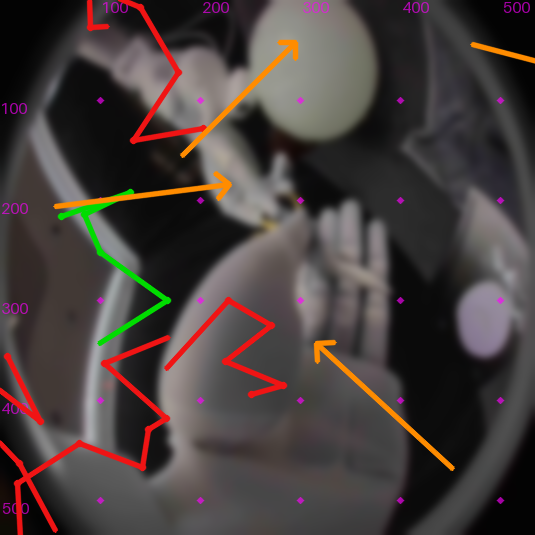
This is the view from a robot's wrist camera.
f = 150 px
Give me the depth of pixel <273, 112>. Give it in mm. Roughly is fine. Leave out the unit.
143

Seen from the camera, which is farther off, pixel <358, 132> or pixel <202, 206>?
pixel <202, 206>

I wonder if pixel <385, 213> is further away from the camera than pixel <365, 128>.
yes

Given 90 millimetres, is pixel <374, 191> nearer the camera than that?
no

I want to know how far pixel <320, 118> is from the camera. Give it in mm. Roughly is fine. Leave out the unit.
133

